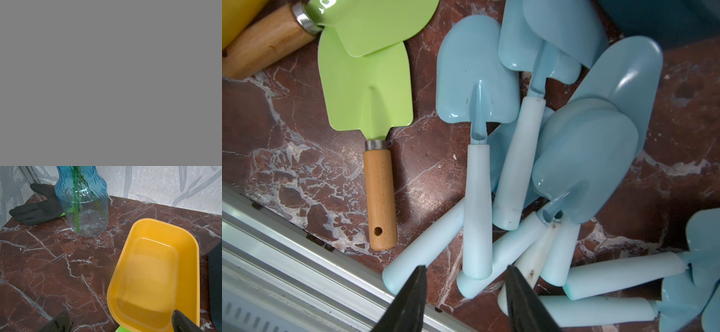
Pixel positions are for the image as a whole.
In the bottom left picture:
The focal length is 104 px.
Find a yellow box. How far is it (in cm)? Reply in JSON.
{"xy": [196, 277], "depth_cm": 20.9}
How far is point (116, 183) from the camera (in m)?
0.402
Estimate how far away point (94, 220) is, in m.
0.278
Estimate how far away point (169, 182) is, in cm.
37.3
